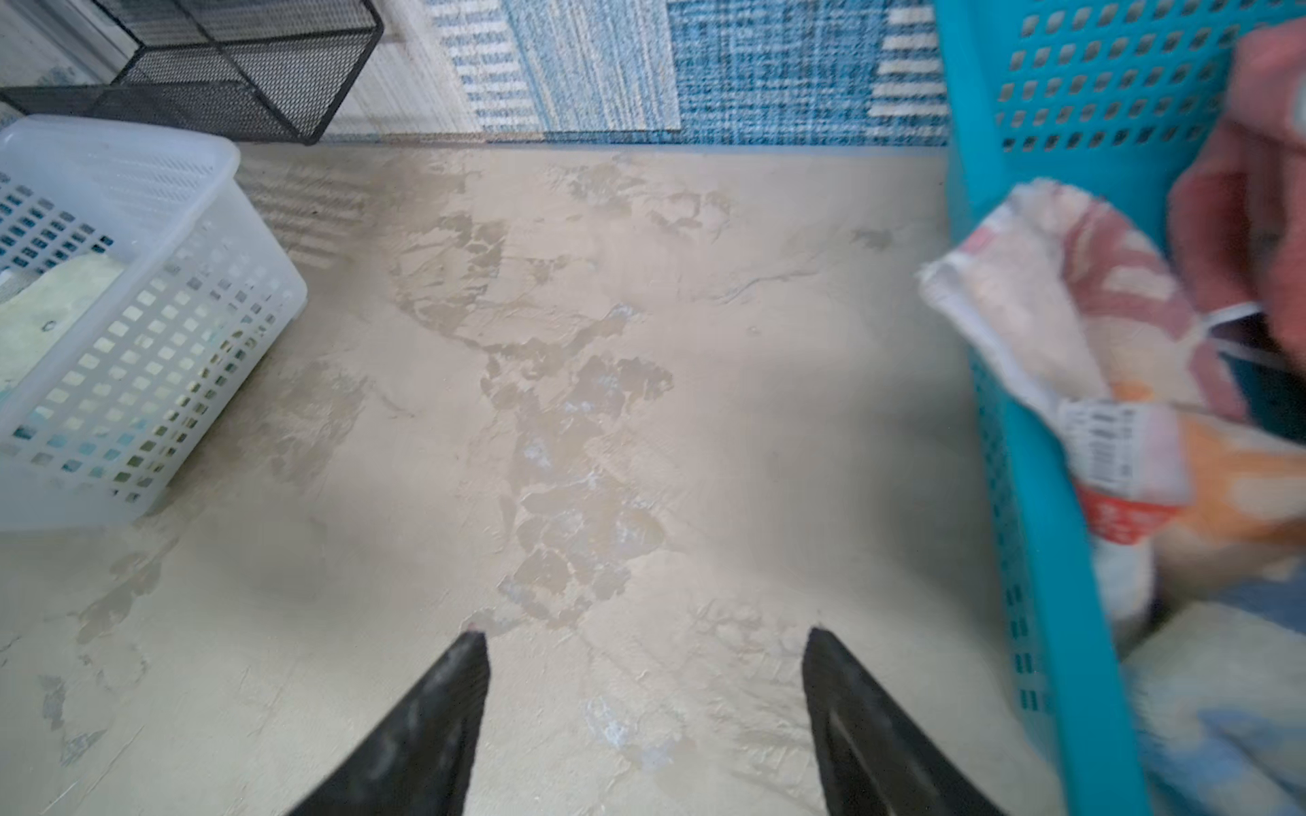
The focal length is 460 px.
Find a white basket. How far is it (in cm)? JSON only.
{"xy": [129, 191], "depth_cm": 40.0}
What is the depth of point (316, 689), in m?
0.240
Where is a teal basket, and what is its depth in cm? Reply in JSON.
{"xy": [1085, 89], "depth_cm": 23.9}
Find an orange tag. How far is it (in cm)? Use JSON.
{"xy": [1122, 522], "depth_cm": 10.2}
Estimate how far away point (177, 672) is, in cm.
26.2
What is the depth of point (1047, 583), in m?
0.105
